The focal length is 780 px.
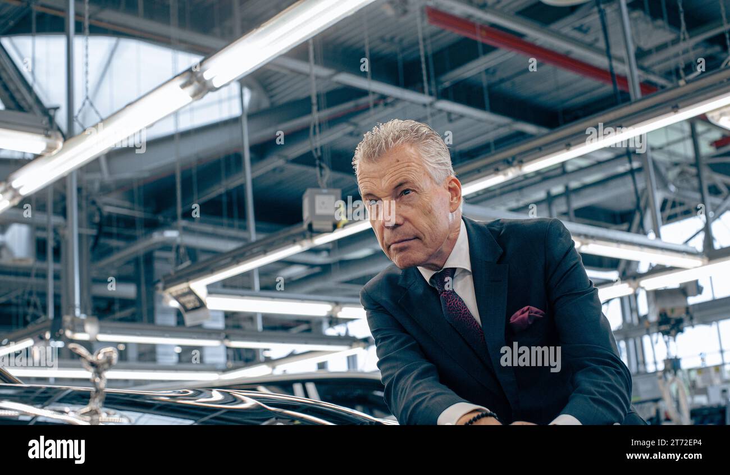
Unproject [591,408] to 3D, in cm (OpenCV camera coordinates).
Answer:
(37, 28, 127)

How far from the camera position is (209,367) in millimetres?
11039

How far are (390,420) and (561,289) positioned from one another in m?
0.68

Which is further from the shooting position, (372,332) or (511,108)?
(511,108)

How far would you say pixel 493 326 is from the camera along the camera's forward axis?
4.79 feet

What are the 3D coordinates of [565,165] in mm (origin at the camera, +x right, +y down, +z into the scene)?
(3133, -1117, 12234)

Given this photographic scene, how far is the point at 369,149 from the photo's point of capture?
143 centimetres

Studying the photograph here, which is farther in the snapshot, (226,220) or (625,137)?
(226,220)

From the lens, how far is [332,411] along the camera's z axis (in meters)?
1.46

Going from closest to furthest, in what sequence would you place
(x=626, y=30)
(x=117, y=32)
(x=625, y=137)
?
(x=625, y=137) → (x=626, y=30) → (x=117, y=32)

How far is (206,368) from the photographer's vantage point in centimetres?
1096

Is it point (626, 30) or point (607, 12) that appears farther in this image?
point (607, 12)

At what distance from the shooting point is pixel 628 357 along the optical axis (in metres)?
15.9

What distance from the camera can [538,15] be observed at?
8344 millimetres

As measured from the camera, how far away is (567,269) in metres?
1.47

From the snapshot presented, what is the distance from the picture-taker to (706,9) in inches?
338

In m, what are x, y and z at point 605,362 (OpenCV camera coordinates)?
(0.43, 0.22, 1.39)

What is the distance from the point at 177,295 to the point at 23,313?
30.1 ft

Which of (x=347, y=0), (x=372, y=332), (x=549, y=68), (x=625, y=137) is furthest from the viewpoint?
(x=549, y=68)

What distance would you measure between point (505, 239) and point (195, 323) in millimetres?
5277

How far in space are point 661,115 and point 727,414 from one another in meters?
5.96
